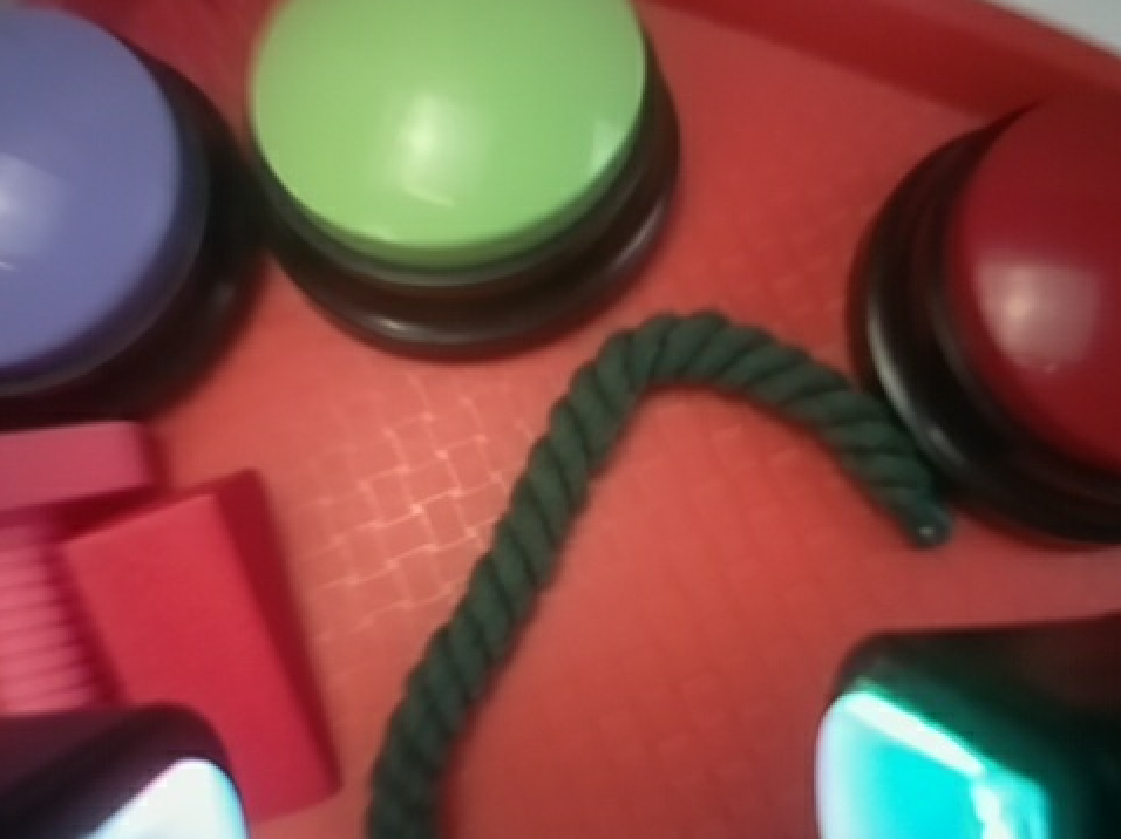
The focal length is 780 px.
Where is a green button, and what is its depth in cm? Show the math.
Position in the image: (451, 71)
Opposite edges: (252, 92), (641, 92)
Size in the image = 641 - 252 = 389 px
Real size ≈ 6.8 cm
Depth = focal length × real size / size in the image = 780 × 6.8 / 389 = 13.6 cm
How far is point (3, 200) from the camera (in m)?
0.130
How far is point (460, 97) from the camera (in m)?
0.127
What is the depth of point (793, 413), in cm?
14.5
